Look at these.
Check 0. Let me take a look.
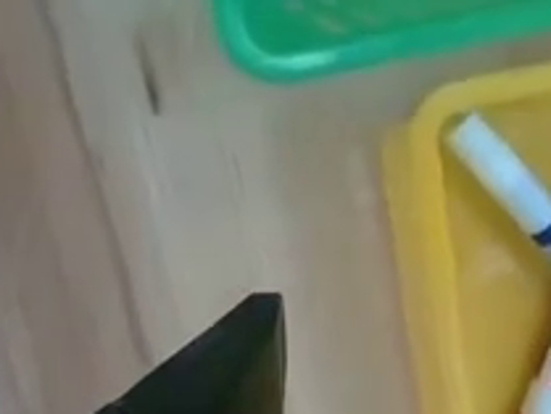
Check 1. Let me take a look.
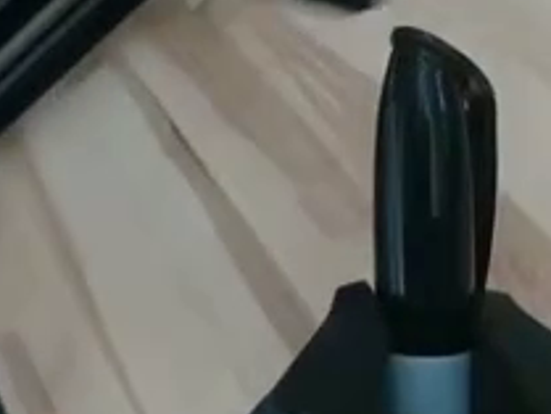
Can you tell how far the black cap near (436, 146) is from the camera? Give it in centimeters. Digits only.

10.1

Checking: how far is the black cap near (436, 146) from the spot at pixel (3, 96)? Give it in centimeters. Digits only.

40.9

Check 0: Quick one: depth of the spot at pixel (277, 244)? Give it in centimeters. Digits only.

19.4

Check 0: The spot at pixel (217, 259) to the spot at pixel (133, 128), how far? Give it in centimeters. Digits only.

3.4

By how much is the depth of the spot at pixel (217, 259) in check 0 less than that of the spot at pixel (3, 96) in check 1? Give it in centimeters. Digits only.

27.9

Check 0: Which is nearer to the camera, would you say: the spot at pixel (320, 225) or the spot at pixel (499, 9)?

spot at pixel (499, 9)

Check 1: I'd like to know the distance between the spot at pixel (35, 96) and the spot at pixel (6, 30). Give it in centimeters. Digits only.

4.6

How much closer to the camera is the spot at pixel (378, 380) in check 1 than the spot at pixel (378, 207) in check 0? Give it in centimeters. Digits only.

11.7

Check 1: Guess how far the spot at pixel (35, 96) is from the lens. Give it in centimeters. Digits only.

47.6

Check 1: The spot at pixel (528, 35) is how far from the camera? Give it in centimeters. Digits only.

35.3

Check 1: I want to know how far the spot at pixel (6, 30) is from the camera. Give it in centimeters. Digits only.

49.1

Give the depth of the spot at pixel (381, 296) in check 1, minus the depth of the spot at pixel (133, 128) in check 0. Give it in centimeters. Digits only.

-7.9

